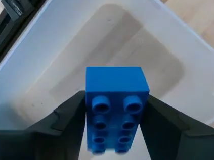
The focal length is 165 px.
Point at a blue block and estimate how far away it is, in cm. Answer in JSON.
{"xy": [116, 104], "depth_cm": 8.7}
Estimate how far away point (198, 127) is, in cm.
6.2
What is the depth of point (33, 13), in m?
0.172
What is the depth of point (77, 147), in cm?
7.8
